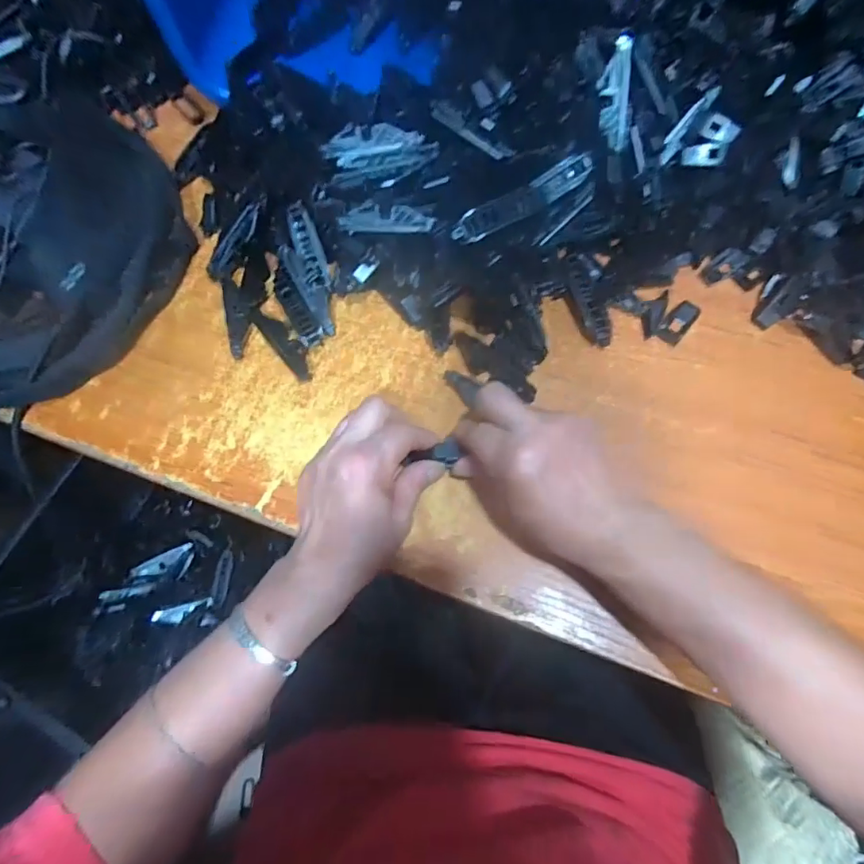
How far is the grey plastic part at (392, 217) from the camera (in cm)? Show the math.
Opposite edges: (337, 219), (435, 218)
Physical size: about 7.4 cm
Apparent size = sqrt((435 - 337)^2 + (219 - 218)^2) = 98 px
Focal length: about 500 px
Depth = focal length * physical size / apparent size = 500 * 7.4 / 98 = 37.8 cm
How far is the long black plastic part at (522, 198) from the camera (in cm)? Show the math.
Opposite edges: (453, 239), (592, 163)
Physical size: about 11.6 cm
Apparent size = sqrt((592 - 453)^2 + (239 - 163)^2) = 158 px
Depth = focal length * physical size / apparent size = 500 * 11.6 / 158 = 36.7 cm
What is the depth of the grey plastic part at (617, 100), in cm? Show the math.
Opposite edges: (621, 34), (615, 152)
Physical size: about 9.1 cm
Apparent size = sqrt((621 - 615)^2 + (152 - 34)^2) = 118 px
Depth = focal length * physical size / apparent size = 500 * 9.1 / 118 = 38.6 cm
